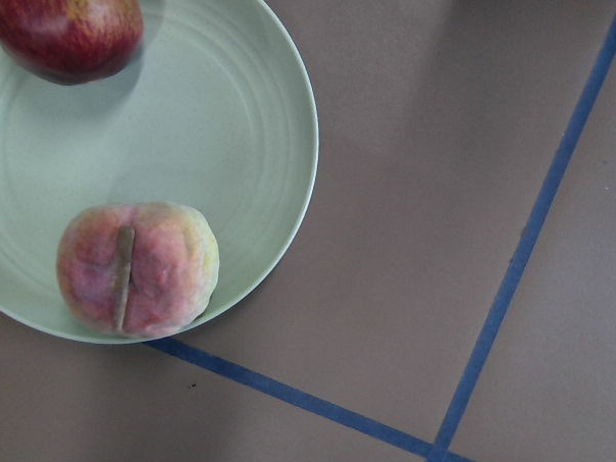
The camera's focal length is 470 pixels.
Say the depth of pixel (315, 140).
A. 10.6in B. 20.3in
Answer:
A
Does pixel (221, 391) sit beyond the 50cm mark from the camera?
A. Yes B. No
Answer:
B
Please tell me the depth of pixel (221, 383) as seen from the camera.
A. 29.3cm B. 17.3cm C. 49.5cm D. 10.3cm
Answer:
A
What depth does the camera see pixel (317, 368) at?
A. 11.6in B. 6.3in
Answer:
A
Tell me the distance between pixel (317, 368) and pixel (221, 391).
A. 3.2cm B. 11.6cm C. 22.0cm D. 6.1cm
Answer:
D
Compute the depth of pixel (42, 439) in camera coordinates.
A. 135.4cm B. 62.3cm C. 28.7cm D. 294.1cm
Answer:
C
